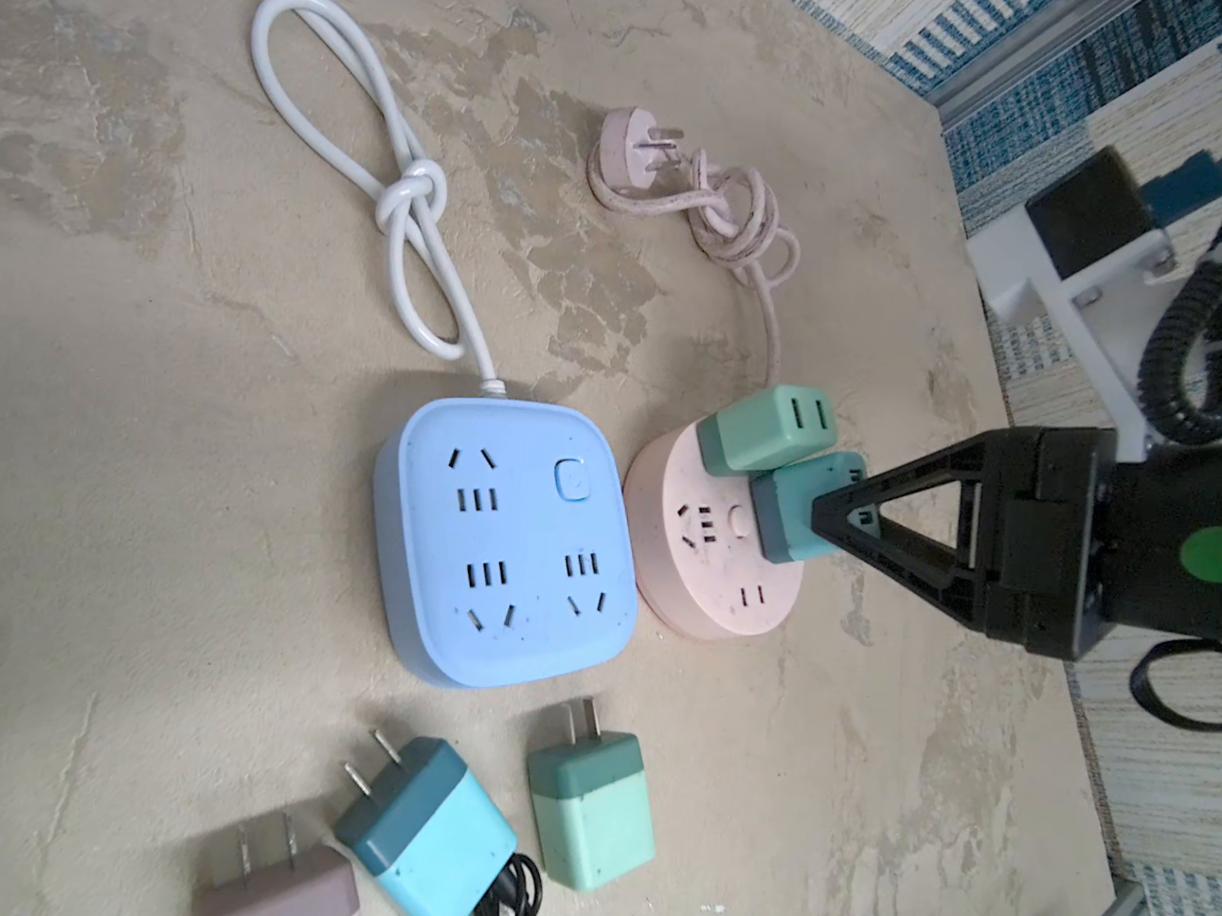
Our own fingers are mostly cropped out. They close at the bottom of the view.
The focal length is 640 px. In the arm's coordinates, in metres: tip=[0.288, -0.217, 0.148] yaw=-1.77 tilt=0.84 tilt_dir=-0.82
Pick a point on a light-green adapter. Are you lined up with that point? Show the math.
Light-green adapter: at (764, 425)
Where the gripper would land, going straight down: (308, 777)
Offset right in the image ≈ 0.164 m
Offset up in the image ≈ 0.125 m
Image right, in the arm's axes = (cos(yaw), sin(yaw)) = (cos(-1.77), sin(-1.77)) = (-0.198, -0.980)
Image up, in the arm's axes = (-sin(yaw), cos(yaw)) = (0.980, -0.198)
Move = offset right × image right + offset up × image up = 0.164 × (-0.198, -0.980) + 0.125 × (0.980, -0.198) = (0.090, -0.185) m
Target = tip + move = (0.288, -0.217) + (0.090, -0.185) = (0.378, -0.402) m
Length of the move = √(0.090² + (-0.185)²) = 0.206 m
Lined up (within 0.02 m)? 0.206 ≥ 0.02, so no
